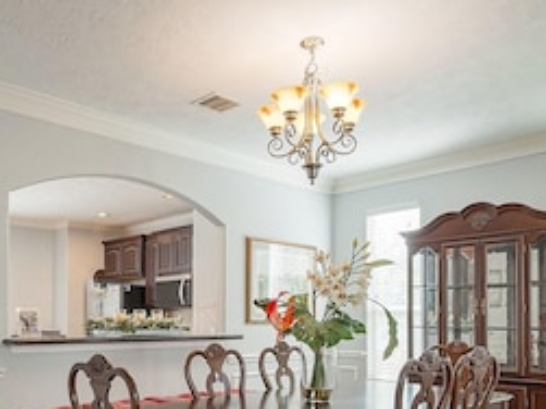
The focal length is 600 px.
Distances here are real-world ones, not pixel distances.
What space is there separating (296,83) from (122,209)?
4368 millimetres

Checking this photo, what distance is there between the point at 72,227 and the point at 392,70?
6110 millimetres

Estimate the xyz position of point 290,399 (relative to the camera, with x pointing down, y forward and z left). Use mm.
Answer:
(1122, 3379, -88)

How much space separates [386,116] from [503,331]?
1959mm

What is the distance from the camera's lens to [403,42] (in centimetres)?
349

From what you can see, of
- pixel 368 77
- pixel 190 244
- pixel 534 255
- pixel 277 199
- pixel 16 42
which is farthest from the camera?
pixel 190 244

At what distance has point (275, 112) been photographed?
3.28m

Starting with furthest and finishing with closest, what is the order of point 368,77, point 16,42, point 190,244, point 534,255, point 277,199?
1. point 190,244
2. point 277,199
3. point 534,255
4. point 368,77
5. point 16,42

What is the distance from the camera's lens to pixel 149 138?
471 cm

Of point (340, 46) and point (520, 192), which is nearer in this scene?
point (340, 46)

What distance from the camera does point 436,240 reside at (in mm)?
5415

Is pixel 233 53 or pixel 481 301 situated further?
pixel 481 301

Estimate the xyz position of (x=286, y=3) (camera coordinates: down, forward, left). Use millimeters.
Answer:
(-929, 2989, -34)

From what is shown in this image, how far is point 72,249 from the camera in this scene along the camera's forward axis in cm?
861

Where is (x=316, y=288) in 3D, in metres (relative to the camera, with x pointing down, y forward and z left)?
(0.46, 3.23, -0.21)

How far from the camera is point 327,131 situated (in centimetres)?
492

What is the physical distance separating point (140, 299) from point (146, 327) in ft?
11.3

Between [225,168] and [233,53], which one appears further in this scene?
[225,168]

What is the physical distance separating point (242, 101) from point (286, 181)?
6.26ft

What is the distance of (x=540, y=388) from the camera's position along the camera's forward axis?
186 inches

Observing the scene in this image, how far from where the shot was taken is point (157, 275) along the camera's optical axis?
801 centimetres

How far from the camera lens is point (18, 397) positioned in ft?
11.9

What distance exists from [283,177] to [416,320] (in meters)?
1.82
